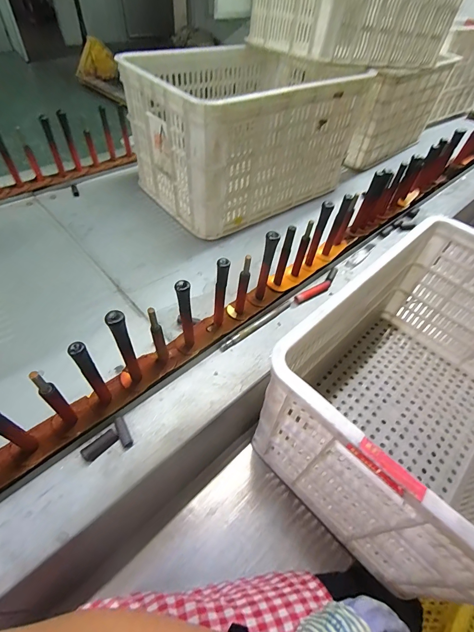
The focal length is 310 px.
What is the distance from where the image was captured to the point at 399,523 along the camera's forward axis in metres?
0.367

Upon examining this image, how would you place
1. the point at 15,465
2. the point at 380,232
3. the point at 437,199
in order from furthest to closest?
the point at 437,199 → the point at 380,232 → the point at 15,465

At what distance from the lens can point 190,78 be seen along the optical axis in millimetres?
814

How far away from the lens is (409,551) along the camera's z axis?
0.393m

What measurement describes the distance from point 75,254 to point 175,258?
223 millimetres

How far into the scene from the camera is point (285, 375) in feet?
1.245

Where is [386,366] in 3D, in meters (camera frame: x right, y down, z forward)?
(0.361, 0.121, 0.749)

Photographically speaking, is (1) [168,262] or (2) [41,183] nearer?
(1) [168,262]

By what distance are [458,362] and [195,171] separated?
0.768 meters

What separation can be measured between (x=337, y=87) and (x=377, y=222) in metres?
0.324

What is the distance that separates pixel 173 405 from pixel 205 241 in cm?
42.2

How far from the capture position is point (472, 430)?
67.1 cm

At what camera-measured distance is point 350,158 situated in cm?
105.8

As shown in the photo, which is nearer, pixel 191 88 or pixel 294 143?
pixel 294 143

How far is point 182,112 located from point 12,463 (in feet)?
2.021

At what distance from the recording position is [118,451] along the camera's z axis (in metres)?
0.425

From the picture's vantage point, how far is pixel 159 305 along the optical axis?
1.939 ft

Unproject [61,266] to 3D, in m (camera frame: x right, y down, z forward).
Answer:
(-0.376, -0.105, 0.667)

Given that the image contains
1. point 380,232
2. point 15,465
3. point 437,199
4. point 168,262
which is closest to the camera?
point 15,465

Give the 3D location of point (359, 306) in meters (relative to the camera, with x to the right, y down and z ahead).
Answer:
(0.229, -0.018, 0.582)

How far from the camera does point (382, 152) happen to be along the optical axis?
3.657 ft

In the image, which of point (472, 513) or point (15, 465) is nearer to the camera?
point (15, 465)

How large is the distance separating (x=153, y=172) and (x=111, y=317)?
0.567m
